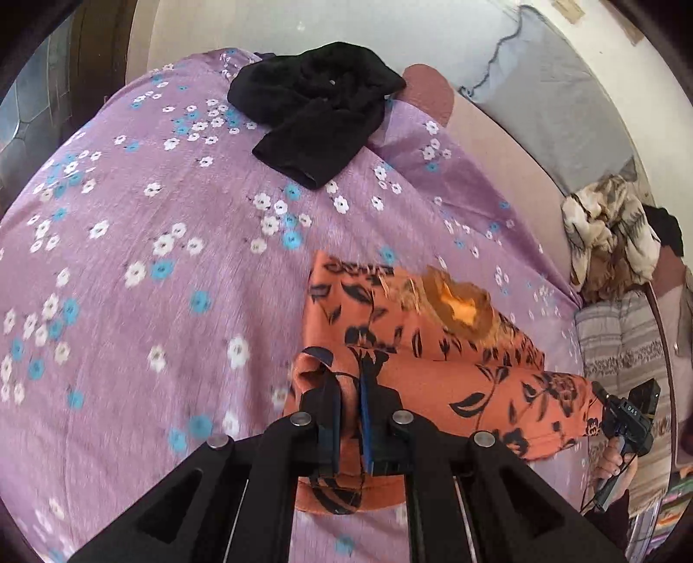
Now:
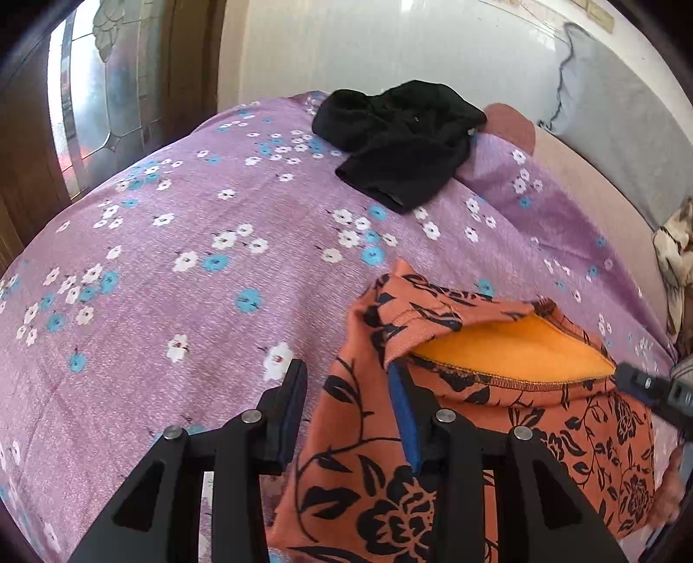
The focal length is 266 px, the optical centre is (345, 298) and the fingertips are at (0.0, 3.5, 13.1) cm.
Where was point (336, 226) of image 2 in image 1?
[258, 213]
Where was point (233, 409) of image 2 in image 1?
[215, 395]
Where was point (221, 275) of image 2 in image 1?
[171, 282]
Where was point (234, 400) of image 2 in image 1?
[214, 387]
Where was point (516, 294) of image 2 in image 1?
[415, 258]
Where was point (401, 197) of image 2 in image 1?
[315, 173]
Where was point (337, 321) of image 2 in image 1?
[272, 308]
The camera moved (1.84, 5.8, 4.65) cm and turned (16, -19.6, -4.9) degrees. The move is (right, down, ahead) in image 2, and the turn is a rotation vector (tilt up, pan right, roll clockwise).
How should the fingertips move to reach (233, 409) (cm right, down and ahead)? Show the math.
In image 1: (215, 395)
Lens distortion: too large to triangulate
Depth by eye ≈ 13.9 cm
Right of the camera ≈ -6.7 cm
Down from the camera ≈ 6.7 cm
Offset = (right, down, depth) − fingertips = (-6.7, 6.7, 13.9) − (0.0, 3.5, 13.1) = (-6.7, 3.2, 0.8) cm
Would the fingertips close on that exact spot? no
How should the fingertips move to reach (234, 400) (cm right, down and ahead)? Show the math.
In image 1: (214, 387)
Lens distortion: too large to triangulate
Depth by eye ≈ 14.2 cm
Right of the camera ≈ -6.7 cm
Down from the camera ≈ 6.2 cm
Offset = (right, down, depth) − fingertips = (-6.7, 6.2, 14.2) − (0.0, 3.5, 13.1) = (-6.7, 2.7, 1.1) cm
Would the fingertips close on that exact spot? no
